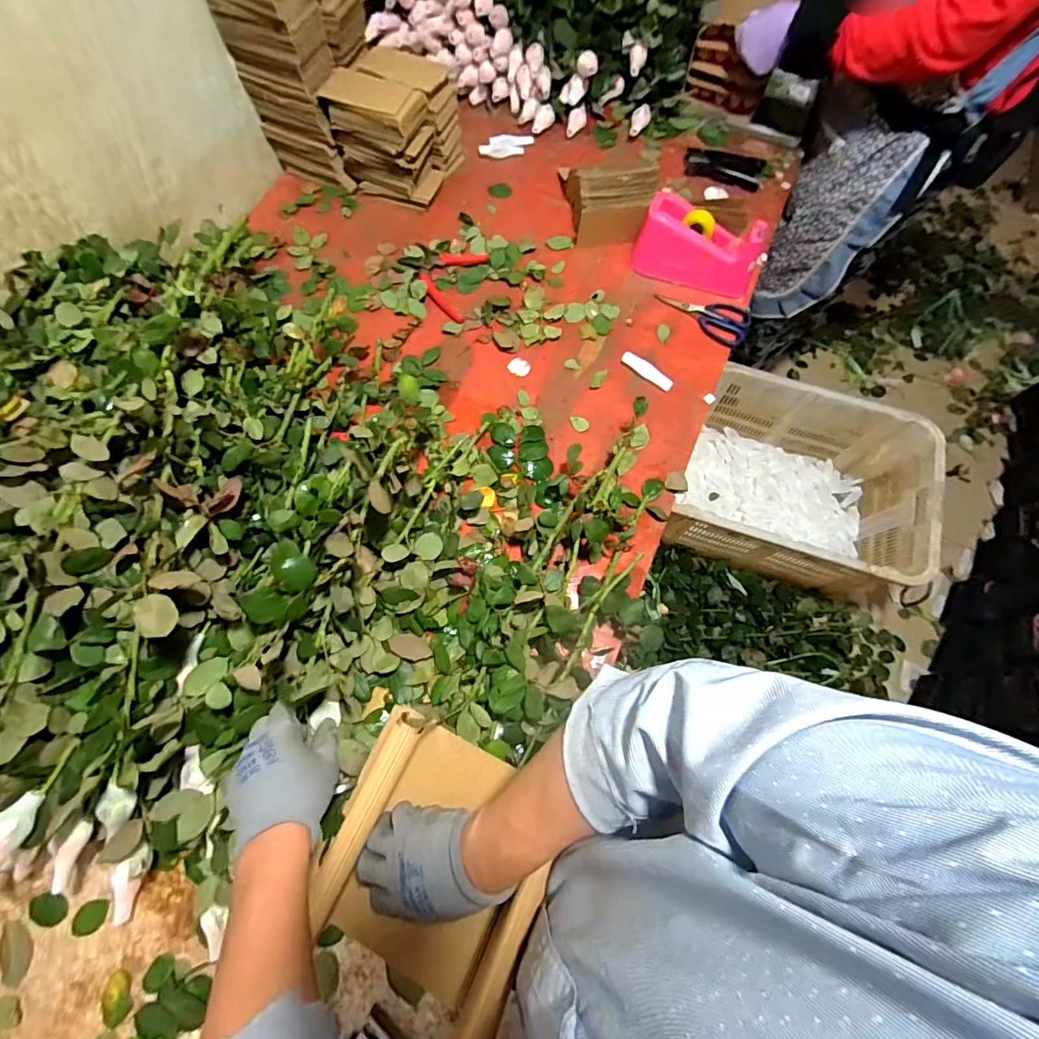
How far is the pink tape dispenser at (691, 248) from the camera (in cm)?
81.8
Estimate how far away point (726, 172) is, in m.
0.942
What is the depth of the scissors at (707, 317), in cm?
84.0
